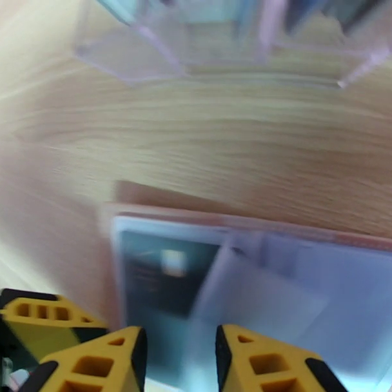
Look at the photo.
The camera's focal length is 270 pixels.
The lateral shift required before the jaws line up with the slotted stand at pixel (x=221, y=59) is 14 millimeters to the right.
Measured along the approach axis, the fingertips are short of the slotted stand at pixel (x=221, y=59) by 49 millimeters.
Viewed through the wrist-mounted camera, the slotted stand at pixel (x=221, y=59) is displaced vertically from the gripper's boresight by 91 millimeters up.
